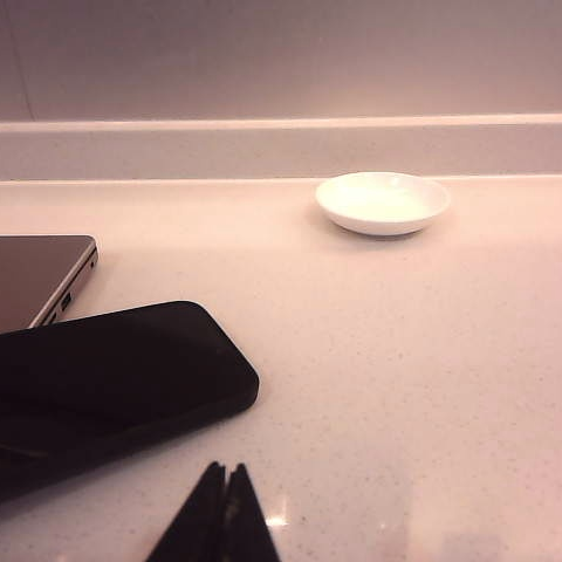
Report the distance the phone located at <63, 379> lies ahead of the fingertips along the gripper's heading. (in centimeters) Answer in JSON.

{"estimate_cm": 10.9}

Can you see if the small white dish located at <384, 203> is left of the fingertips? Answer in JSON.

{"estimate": false}

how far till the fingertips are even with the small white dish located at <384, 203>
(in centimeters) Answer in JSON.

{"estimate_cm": 34.3}

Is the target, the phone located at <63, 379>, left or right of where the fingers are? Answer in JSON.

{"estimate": "left"}

